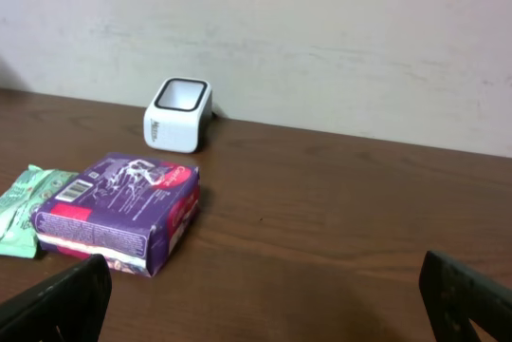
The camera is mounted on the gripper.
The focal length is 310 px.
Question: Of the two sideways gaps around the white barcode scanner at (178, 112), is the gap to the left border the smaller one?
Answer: Yes

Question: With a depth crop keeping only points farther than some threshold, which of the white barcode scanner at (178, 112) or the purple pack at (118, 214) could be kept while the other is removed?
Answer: The white barcode scanner

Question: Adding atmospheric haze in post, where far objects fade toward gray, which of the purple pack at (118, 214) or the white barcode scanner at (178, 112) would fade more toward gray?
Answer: The white barcode scanner

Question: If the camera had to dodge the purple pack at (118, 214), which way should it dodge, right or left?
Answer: Right

